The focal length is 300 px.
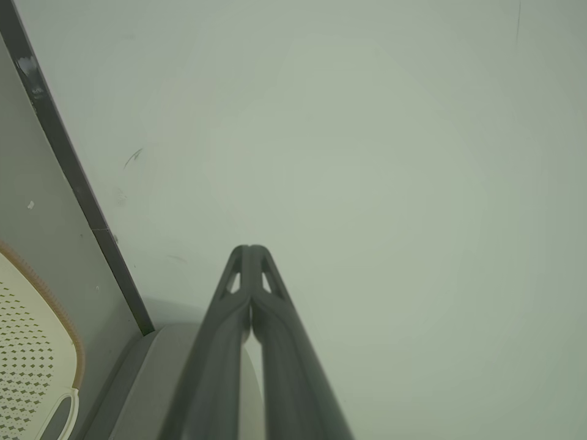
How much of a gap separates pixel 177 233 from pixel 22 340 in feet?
1.101

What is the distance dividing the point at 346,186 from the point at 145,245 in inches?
18.74

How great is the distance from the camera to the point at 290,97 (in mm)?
511

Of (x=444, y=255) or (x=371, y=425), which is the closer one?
(x=444, y=255)

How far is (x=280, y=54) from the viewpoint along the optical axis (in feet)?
1.570

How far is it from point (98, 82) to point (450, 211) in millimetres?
695

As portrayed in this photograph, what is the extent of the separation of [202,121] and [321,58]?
23.4cm

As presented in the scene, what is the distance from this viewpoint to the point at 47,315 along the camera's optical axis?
1.247 ft

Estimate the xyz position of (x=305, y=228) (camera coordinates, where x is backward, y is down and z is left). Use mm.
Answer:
(-640, 18, -24)

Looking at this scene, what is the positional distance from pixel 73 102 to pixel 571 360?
49.45 inches

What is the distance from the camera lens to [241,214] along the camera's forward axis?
0.628 m

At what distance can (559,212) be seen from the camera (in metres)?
0.579

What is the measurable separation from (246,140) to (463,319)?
62.2cm

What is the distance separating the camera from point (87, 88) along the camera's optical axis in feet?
1.633

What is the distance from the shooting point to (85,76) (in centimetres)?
48.7

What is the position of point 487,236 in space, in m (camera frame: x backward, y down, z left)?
(-0.611, 0.032, -0.367)

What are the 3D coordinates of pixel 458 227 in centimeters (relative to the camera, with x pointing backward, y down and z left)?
(-60.5, 1.4, -31.2)

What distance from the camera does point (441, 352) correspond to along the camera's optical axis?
77.7cm

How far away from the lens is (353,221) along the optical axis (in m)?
0.620

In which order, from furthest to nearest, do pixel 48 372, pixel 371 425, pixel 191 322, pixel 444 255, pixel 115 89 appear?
pixel 371 425 > pixel 191 322 > pixel 444 255 > pixel 115 89 > pixel 48 372

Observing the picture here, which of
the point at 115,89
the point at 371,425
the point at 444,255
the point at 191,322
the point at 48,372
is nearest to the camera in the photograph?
the point at 48,372

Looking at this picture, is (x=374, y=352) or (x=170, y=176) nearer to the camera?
(x=170, y=176)

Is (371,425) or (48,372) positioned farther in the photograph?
(371,425)
